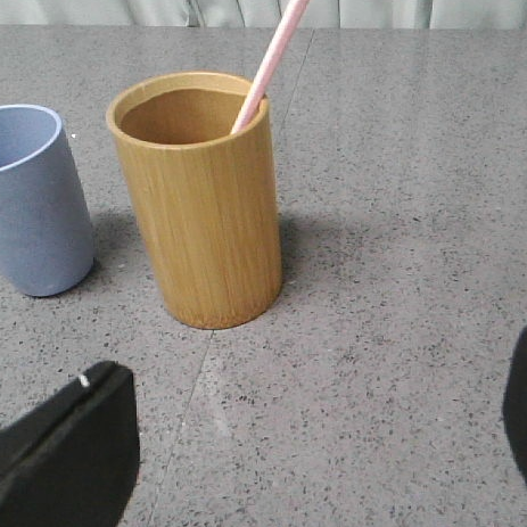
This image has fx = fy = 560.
How do I get my jaws over to the thin pink chopstick? Need all three directions.
[a] 19 millimetres left, 65 millimetres down, 199 millimetres forward [b] 19 millimetres left, 65 millimetres up, 199 millimetres forward
b
Check: the blue cup lies to the left of the end effector?
[a] Yes [b] No
a
In this image, how far are the gripper's fingertips from the bamboo cylinder?
[a] 178 millimetres [b] 93 millimetres
a
tcp to the blue cup along the approach axis, how far
[a] 413 millimetres [b] 857 millimetres [c] 199 millimetres
c
